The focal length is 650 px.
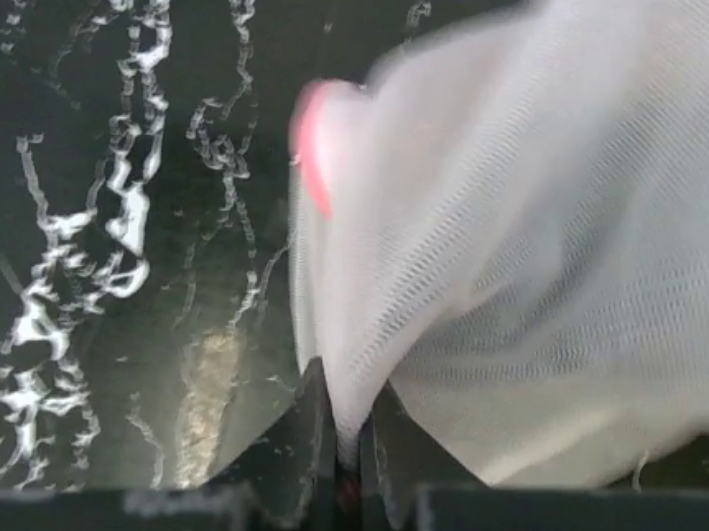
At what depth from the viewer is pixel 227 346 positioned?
0.923ft

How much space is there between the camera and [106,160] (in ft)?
0.962

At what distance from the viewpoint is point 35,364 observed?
29.7 centimetres

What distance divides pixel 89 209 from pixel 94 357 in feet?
0.222

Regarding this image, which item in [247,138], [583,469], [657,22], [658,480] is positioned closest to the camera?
[657,22]

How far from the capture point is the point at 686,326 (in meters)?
0.164

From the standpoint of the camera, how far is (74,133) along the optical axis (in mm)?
296

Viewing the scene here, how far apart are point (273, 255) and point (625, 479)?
0.554ft

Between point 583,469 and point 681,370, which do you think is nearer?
point 681,370

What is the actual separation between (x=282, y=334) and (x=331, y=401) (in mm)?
167

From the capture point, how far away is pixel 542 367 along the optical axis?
0.169m

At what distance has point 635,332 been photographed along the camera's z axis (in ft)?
0.542

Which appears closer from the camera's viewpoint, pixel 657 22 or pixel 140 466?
pixel 657 22

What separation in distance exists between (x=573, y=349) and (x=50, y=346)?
237mm

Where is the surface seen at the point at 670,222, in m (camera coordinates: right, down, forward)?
(0.079, -0.011, 0.160)

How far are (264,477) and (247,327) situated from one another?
0.202 m

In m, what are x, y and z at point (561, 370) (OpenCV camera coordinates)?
(0.055, 0.028, 0.169)

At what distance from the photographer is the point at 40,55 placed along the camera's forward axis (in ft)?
0.985

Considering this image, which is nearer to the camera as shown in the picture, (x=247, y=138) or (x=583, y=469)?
(x=583, y=469)

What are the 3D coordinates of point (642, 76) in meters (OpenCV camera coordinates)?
(0.067, -0.044, 0.151)

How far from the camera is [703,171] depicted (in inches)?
6.22

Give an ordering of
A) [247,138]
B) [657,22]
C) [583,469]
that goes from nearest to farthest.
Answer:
[657,22] < [583,469] < [247,138]

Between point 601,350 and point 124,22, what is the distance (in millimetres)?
249
